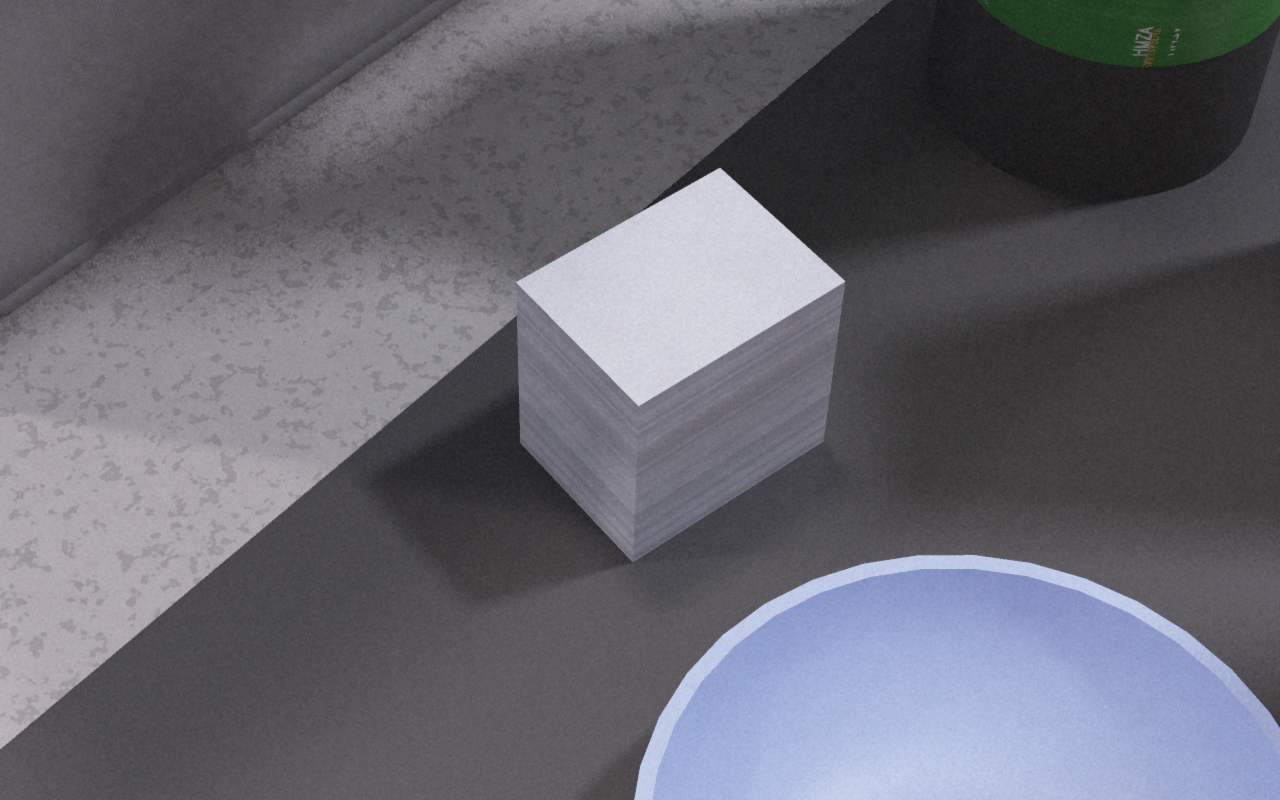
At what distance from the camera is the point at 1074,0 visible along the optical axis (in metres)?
0.488

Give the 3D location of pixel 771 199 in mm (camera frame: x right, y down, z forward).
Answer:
(29, -45, 526)

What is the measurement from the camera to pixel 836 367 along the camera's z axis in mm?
497

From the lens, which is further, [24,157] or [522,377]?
[522,377]

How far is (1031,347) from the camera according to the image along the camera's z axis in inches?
19.73

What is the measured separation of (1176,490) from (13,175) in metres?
0.236

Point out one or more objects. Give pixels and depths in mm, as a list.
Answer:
- block [676, 361]: 433 mm

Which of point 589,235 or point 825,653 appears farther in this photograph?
point 589,235

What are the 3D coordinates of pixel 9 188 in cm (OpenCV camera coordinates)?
(-11.8, -4.0, 44.2)

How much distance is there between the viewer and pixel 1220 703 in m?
0.415

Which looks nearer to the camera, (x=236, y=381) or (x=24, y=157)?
(x=24, y=157)

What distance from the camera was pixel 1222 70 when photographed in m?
0.505

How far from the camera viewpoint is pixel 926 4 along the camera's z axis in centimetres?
56.8

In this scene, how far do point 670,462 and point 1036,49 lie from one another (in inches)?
5.09

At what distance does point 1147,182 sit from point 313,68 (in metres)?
0.187

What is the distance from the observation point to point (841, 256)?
0.516 meters

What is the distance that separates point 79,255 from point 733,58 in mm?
157

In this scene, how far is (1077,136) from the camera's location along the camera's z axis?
516 millimetres
